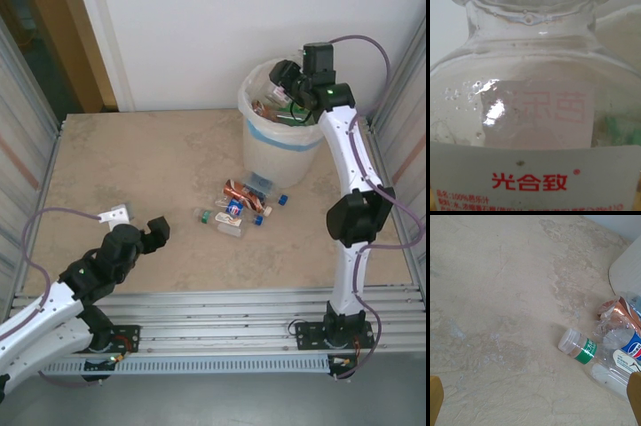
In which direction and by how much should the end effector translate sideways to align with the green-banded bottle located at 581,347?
0.074 m to the right
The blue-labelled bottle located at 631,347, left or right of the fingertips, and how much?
0.162 m to the right
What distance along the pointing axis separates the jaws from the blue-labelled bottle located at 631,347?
0.182 m
